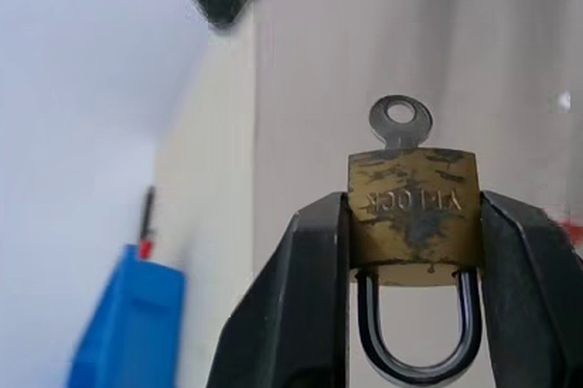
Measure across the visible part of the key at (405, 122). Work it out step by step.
Actual size ≈ 1.2 cm
Opposite edges: (370, 122), (432, 122)
Size in pixels = 432 − 370 = 62 px
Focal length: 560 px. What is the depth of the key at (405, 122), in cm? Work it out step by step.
Depth = focal length × actual size / size in pixels = 560 × 1.2 / 62 = 10.8 cm
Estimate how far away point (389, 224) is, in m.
0.09
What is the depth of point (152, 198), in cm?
87.2
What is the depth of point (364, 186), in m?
0.10
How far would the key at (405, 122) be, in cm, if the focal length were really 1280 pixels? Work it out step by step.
Depth = focal length × actual size / size in pixels = 1280 × 1.2 / 62 = 24.8 cm
